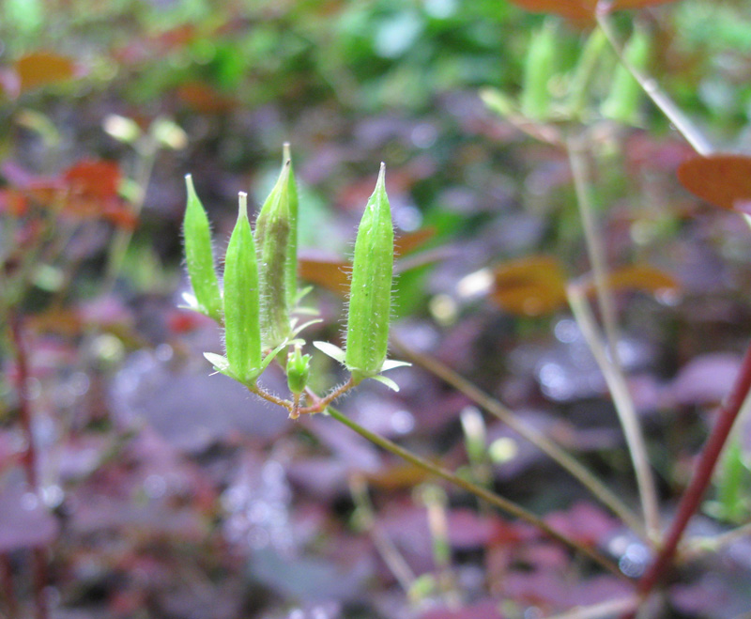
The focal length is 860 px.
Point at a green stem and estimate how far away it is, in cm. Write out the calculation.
Location: (476, 491)
Endpoints: (327, 410), (622, 576)
Apparent size = sqrt((622 - 327)**2 + (576 - 410)**2) = 338 px
True size ~ 2.4 cm
Depth = focal length * true size / apparent size = 860 * 2.4 / 338 = 6.1 cm
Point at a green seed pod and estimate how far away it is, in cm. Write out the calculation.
Location: (371, 287)
Endpoints: (358, 381), (382, 163)
Apparent size = sqrt((382 - 358)**2 + (381 - 163)**2) = 219 px
True size ~ 1.4 cm
Depth = focal length * true size / apparent size = 860 * 1.4 / 219 = 5.5 cm
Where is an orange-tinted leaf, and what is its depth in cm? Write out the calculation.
Location: (639, 280)
Endpoints: (587, 282), (677, 282)
Apparent size = 677 - 587 = 90 px
True size ~ 1.2 cm
Depth = focal length * true size / apparent size = 860 * 1.2 / 90 = 11.5 cm
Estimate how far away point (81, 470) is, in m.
0.12
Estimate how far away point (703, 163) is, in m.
0.06
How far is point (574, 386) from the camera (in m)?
0.15
